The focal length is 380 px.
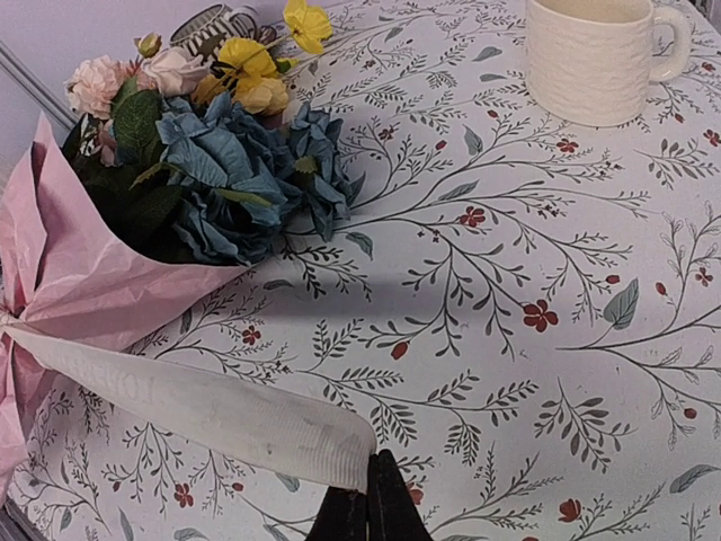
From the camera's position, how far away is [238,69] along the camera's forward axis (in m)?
0.339

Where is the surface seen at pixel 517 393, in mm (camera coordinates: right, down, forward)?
(79, 64, 177)

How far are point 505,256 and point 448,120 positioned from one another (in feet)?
0.414

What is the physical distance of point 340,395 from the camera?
208 millimetres

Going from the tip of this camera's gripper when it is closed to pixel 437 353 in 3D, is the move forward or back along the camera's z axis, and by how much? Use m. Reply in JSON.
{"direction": "forward", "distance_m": 0.108}

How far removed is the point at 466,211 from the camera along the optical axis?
0.769 ft

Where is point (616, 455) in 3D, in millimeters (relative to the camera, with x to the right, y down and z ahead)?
(125, 92, 144)

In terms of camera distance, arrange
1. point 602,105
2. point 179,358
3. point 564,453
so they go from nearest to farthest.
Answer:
1. point 564,453
2. point 602,105
3. point 179,358

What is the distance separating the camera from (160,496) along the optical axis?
21.1 cm

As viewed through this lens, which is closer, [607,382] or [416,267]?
[607,382]

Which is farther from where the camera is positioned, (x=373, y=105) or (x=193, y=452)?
(x=373, y=105)

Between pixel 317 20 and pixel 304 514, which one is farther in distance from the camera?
pixel 317 20

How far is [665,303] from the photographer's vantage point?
16.6 centimetres

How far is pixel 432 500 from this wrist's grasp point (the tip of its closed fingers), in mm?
102

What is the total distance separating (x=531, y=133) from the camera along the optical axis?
0.807 feet

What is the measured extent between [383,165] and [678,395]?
243 mm

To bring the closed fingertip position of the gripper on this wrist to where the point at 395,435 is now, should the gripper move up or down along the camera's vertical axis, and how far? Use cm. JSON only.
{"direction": "down", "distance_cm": 3.5}

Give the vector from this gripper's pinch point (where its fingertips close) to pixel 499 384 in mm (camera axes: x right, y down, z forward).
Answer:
(69, 7, 89)

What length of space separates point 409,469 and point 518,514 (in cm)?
6.1

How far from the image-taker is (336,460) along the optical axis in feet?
0.268

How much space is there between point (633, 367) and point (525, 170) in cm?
14.2

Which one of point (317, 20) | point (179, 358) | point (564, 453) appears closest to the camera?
point (564, 453)

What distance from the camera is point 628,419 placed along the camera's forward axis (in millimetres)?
150

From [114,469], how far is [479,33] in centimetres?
51.2

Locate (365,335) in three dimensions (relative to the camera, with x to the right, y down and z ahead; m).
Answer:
(0.002, 0.039, 0.220)

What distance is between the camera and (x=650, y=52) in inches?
6.85

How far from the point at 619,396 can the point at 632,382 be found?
0.011 meters
